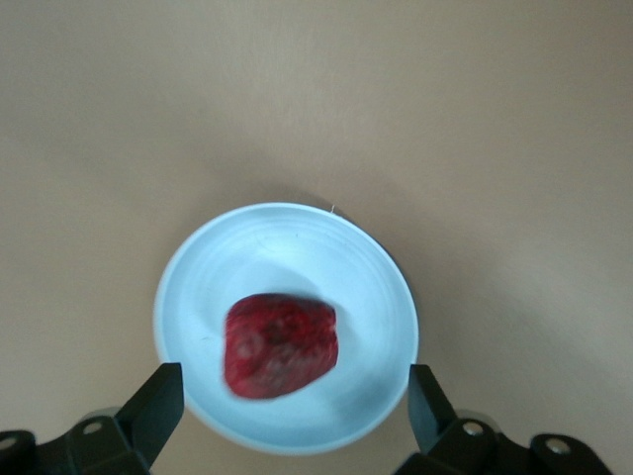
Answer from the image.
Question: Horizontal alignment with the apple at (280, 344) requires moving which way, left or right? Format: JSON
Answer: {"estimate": "left"}

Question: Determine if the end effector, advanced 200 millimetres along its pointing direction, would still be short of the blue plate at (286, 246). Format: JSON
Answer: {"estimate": false}

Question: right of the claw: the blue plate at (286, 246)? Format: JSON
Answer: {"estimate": false}

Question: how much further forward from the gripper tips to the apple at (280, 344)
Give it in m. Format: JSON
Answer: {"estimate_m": 0.073}

